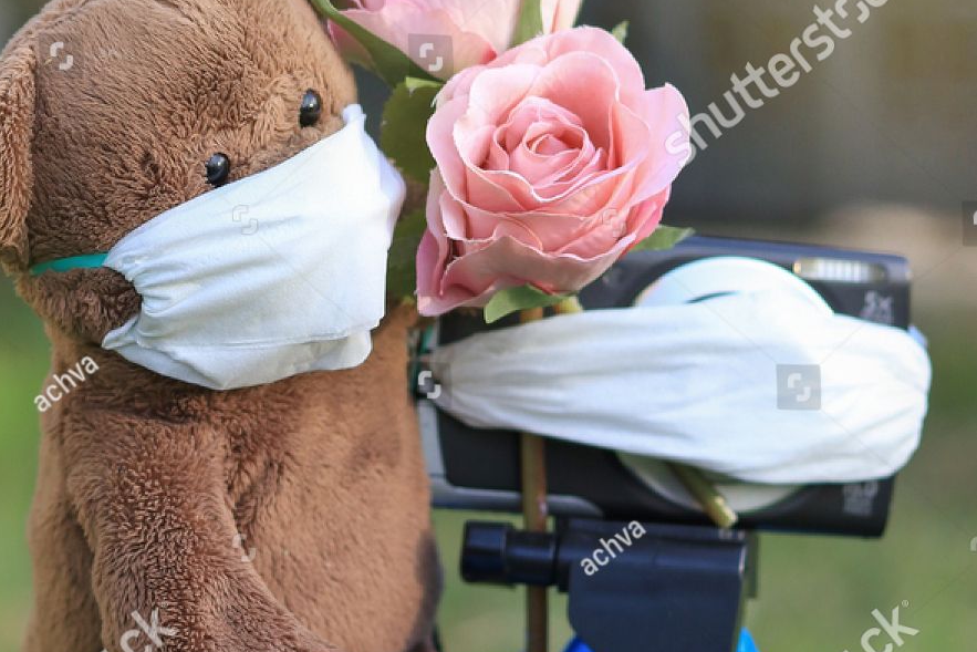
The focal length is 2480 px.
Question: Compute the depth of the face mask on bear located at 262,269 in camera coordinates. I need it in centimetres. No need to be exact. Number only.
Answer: 49

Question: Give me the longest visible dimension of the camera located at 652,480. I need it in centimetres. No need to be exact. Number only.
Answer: 11

